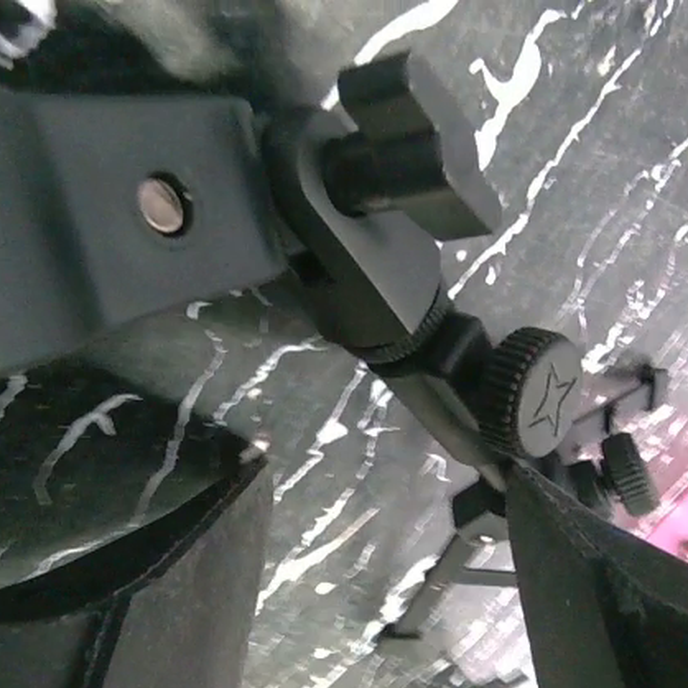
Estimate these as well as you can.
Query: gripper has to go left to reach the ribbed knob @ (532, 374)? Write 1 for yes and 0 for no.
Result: 0
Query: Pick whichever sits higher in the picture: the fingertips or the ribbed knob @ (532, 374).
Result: the ribbed knob @ (532, 374)
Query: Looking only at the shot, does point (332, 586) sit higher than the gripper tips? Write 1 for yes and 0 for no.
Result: 0
